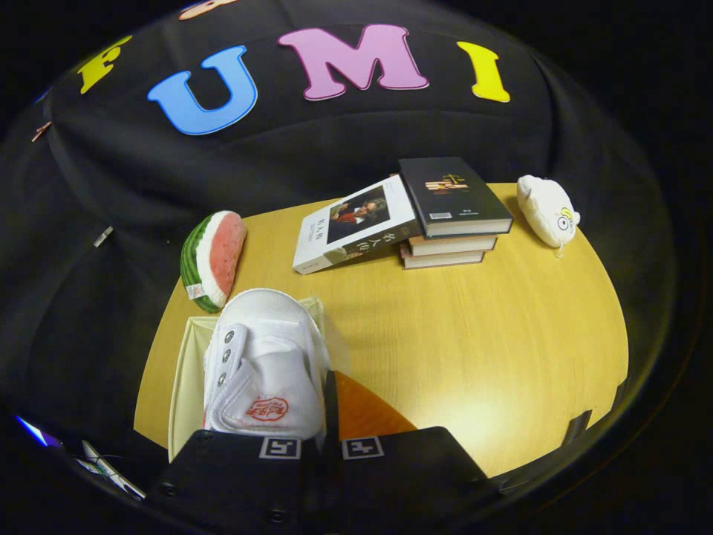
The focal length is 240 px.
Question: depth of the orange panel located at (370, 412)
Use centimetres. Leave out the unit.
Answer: 9.2

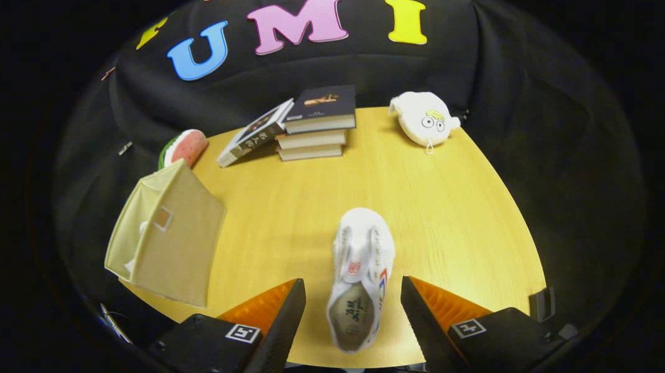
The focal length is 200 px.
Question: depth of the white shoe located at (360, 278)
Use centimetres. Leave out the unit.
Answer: 19.6

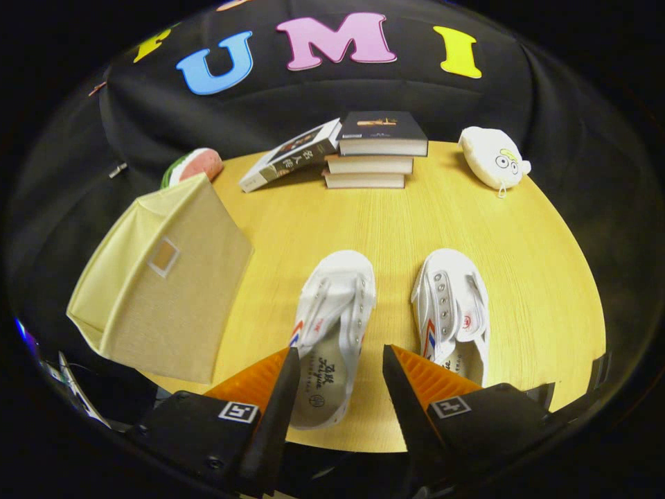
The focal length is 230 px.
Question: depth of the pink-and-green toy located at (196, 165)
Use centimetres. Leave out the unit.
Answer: 52.4

